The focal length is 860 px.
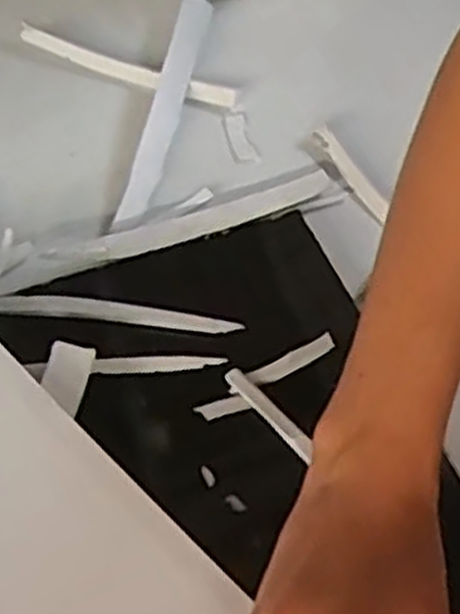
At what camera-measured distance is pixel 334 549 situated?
29.0 centimetres

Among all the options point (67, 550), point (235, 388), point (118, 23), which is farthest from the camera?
point (118, 23)

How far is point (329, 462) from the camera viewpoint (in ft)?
1.065

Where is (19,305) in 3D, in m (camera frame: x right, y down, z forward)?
(-0.110, -0.001, 0.444)

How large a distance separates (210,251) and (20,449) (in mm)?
158

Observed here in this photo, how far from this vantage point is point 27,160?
52.8cm

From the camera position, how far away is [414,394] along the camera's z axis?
321mm

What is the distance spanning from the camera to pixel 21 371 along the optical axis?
15.30 inches

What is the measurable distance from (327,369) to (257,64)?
24.5 cm

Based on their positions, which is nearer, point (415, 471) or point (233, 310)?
point (415, 471)

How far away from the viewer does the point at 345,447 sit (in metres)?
0.321

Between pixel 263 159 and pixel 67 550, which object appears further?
pixel 263 159

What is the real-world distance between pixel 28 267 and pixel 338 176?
0.194 meters

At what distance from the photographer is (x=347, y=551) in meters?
0.290

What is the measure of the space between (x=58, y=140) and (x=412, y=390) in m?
0.313

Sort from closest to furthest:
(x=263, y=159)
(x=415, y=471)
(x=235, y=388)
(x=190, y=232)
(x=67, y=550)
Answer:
1. (x=415, y=471)
2. (x=67, y=550)
3. (x=235, y=388)
4. (x=190, y=232)
5. (x=263, y=159)

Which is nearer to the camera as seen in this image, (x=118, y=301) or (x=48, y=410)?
(x=48, y=410)

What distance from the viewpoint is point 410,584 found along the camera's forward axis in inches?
11.15

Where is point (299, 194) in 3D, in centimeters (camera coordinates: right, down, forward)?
(4.0, -6.6, 49.6)

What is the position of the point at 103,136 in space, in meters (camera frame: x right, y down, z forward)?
(-0.082, -0.110, 0.545)

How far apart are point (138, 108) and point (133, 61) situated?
0.141 feet

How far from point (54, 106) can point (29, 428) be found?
10.39 inches

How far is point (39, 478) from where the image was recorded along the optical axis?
14.51 inches
